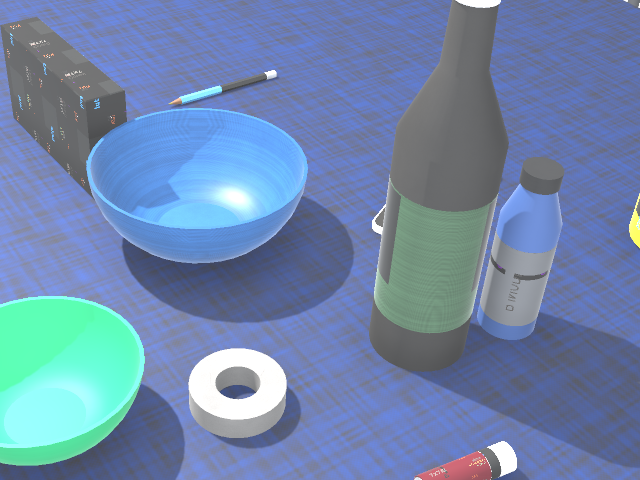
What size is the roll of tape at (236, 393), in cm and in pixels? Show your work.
Actual size ≈ 6.7 cm
Opposite edges: (189, 393), (285, 393)
Size in pixels = 285 - 189 = 96 px
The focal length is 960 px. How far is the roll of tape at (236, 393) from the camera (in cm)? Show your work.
Distance = focal length * actual size / size in pixels = 960 * 6.7 / 96 = 67.0 cm
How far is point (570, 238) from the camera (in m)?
0.88
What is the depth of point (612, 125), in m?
1.05
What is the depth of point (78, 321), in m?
0.69
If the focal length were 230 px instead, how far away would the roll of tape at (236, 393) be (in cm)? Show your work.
Distance = focal length * actual size / size in pixels = 230 * 6.7 / 96 = 16.1 cm
